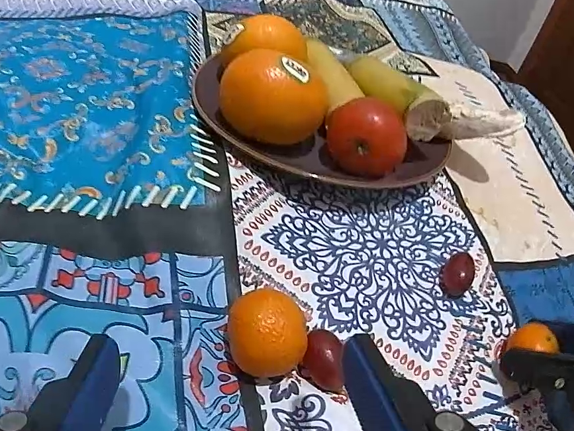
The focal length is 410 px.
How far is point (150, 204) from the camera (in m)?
0.213
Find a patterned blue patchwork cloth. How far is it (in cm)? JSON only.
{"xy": [24, 187], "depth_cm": 20.8}
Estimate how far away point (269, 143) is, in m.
0.239
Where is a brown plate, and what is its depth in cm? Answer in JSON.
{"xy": [417, 168], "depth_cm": 24.3}
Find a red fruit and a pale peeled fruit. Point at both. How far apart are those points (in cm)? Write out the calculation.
Red fruit: pixel (365, 130), depth ≈ 21.7 cm
Pale peeled fruit: pixel (325, 63), depth ≈ 28.1 cm
Gap in the image plane ≈ 6.9 cm
Depth gap = 28.1 - 21.7 = 6.4 cm
Total distance = sqrt(gap in the image plane^2 + depth gap^2) = sqrt(6.9^2 + 6.4^2) = 9.4 cm
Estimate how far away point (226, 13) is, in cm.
40.9
